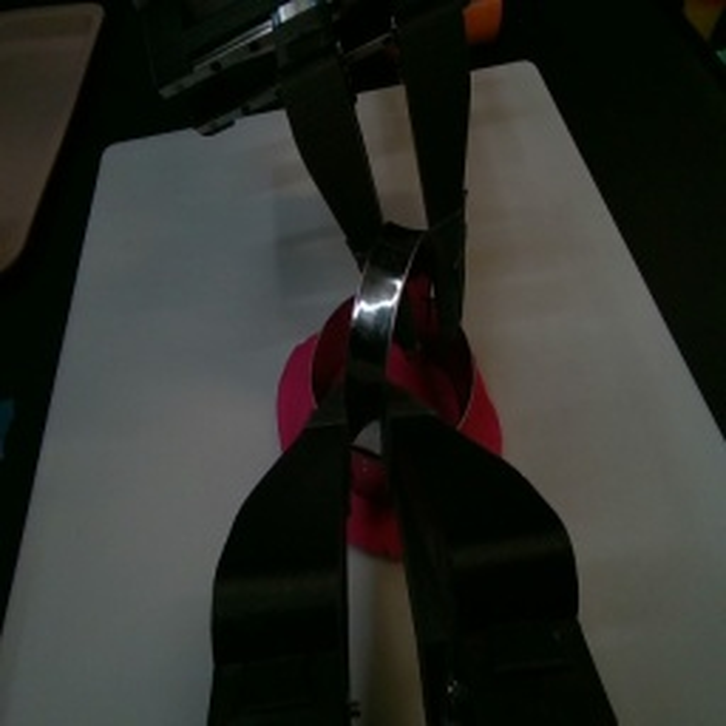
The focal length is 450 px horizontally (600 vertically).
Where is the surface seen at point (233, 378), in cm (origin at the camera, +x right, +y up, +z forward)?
(-6.2, -0.5, 21.2)

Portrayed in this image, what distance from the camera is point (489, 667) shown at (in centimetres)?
6.8

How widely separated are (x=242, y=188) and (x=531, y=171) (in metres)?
0.17

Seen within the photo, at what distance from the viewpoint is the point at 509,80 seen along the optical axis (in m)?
0.28

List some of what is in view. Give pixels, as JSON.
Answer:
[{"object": "white cutting board", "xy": [199, 313]}]

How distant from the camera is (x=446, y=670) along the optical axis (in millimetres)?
99

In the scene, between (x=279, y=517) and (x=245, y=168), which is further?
(x=245, y=168)

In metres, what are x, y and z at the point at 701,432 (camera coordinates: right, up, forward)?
(0.142, -0.021, 0.183)

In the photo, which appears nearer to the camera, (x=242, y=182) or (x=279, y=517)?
(x=279, y=517)

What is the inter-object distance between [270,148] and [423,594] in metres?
0.23

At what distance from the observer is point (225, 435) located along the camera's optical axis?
0.658 ft

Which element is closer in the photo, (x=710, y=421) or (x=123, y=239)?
(x=710, y=421)

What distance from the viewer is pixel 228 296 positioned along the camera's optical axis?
231 mm

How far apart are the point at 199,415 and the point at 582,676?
177 millimetres

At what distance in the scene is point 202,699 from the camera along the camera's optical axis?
0.16 metres

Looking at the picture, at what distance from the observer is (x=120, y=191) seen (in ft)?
0.86

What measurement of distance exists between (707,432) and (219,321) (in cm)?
22.4

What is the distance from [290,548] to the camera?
0.08 meters
